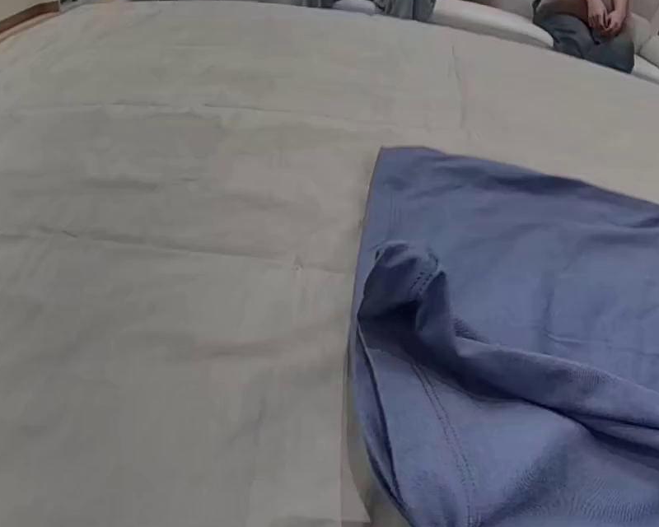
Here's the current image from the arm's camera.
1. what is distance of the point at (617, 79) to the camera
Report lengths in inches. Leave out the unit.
30.1
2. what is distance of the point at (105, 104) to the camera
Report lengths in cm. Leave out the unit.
45.9
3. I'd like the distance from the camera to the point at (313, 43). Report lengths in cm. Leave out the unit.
63.9
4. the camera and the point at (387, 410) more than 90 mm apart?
yes
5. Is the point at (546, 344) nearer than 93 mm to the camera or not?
no
